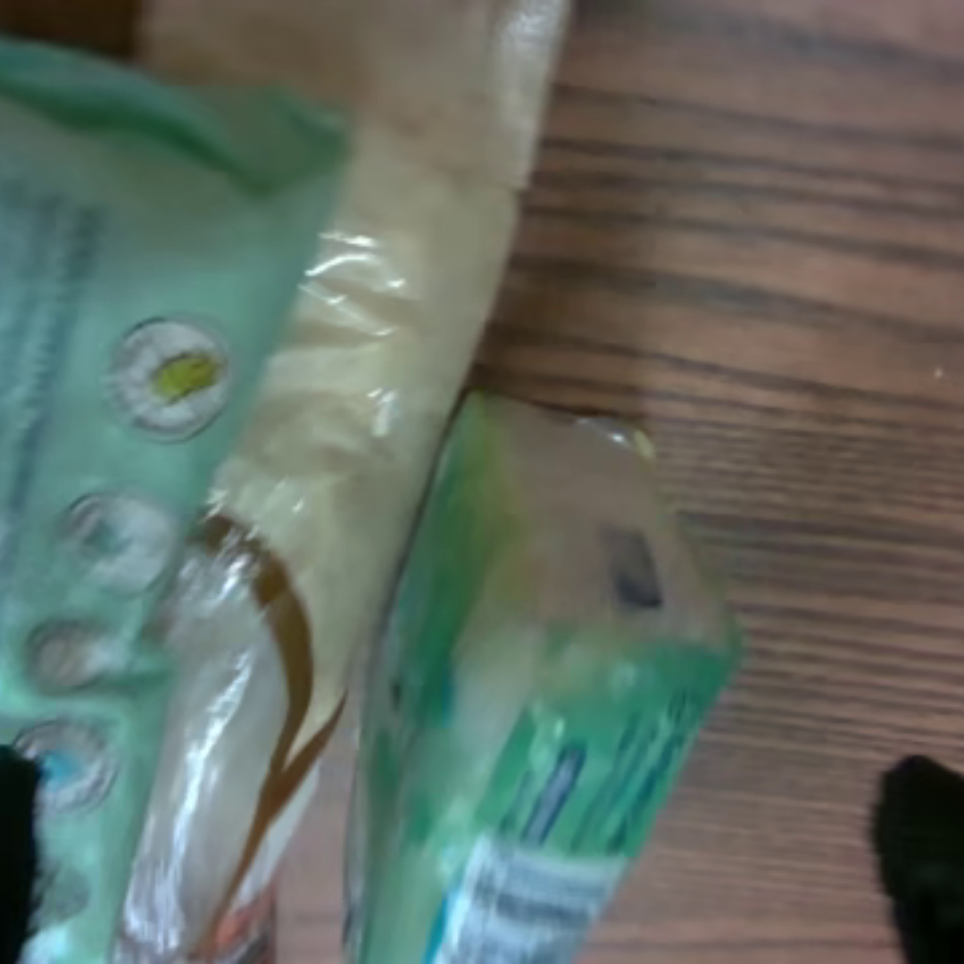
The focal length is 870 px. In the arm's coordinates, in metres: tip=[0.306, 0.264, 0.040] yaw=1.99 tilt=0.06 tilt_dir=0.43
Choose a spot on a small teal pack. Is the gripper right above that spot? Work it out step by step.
Small teal pack: at (558, 654)
Spot straight below the gripper: (475, 796)
Gap right in the picture ≈ 0.007 m
Gap up in the picture ≈ 0.024 m
Picture right, in the arm's axes = (cos(yaw), sin(yaw)) = (cos(1.99), sin(1.99)) = (-0.407, 0.913)
Picture up, in the arm's axes = (-sin(yaw), cos(yaw)) = (-0.913, -0.407)
Move = gap right · picture right + gap up · picture up = 0.007 · (-0.407, 0.913) + 0.024 · (-0.913, -0.407) = (-0.025, -0.003) m
New position = tip + move = (0.306, 0.264) + (-0.025, -0.003) = (0.281, 0.261) m
Length of the move = √((-0.025)² + (-0.003)²) = 0.025 m
Lined up (within 0.02 m)? 0.025 ≥ 0.02, so no
